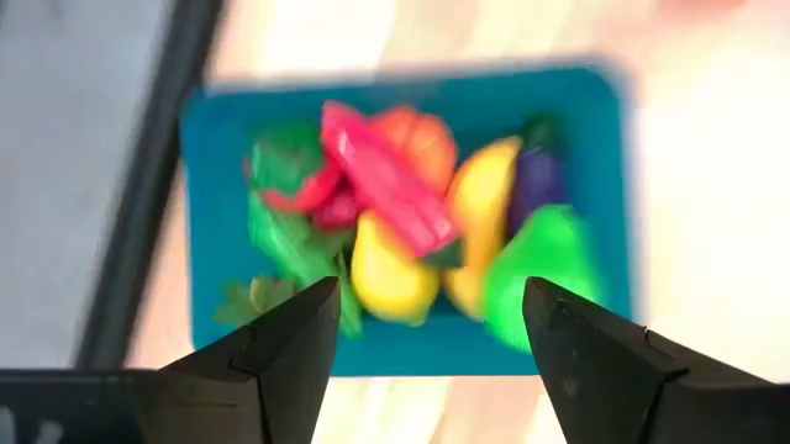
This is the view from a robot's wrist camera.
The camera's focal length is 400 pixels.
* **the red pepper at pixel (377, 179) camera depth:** 6.5 in.
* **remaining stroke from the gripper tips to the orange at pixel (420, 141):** 3.3 in.
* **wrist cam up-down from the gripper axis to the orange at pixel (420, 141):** Up by 1.2 in.
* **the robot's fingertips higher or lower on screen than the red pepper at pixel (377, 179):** Lower.
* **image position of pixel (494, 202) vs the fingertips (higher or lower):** Higher.
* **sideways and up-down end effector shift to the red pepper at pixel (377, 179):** Left by 0.8 in, then up by 0.7 in.
